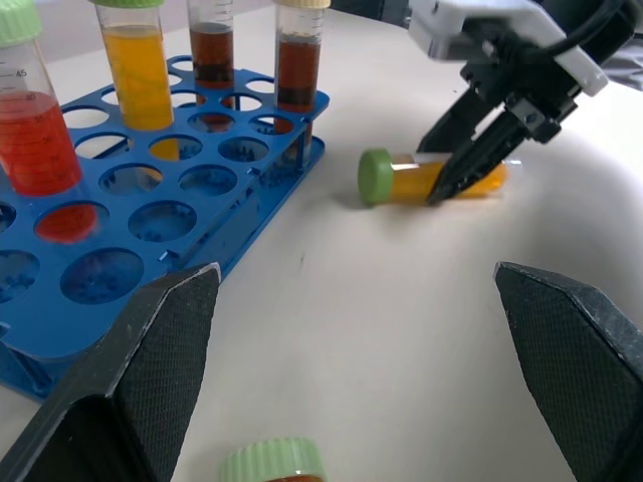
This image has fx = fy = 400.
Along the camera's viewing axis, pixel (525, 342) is 8.7cm out.
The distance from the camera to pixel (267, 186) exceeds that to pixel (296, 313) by 6.6cm.
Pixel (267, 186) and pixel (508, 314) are 19.1cm apart.
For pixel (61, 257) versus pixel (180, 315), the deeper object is pixel (61, 257).
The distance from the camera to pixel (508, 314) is 9.5cm.
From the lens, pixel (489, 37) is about 20.1cm away.
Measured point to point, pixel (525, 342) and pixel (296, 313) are 12.2cm apart.
